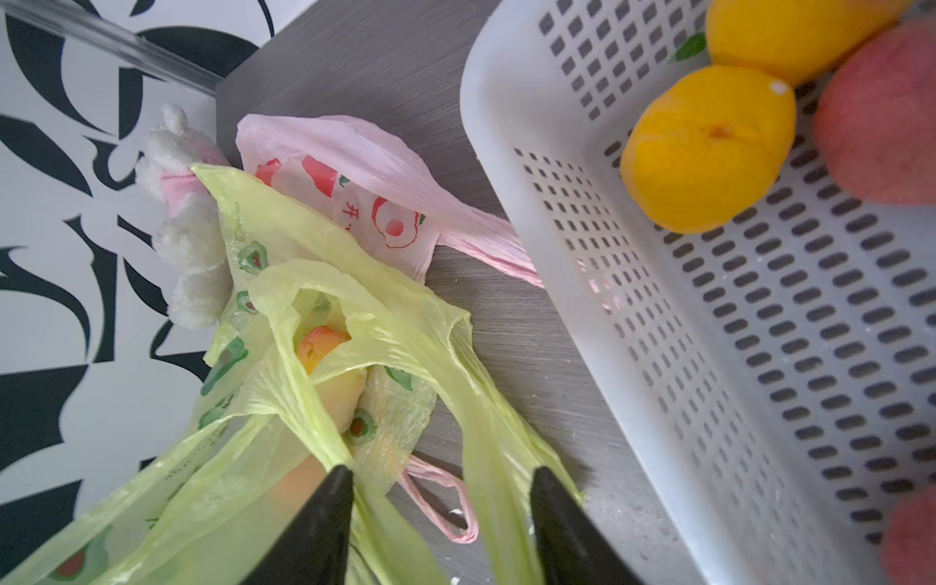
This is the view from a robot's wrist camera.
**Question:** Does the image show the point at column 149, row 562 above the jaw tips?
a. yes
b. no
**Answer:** b

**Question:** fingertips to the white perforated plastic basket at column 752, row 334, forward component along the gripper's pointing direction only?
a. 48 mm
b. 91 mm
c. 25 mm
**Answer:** b

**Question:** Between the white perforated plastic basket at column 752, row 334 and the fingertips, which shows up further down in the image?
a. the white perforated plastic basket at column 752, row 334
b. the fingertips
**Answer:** b

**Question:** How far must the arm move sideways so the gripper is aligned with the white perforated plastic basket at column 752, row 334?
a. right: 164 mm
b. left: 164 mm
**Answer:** a

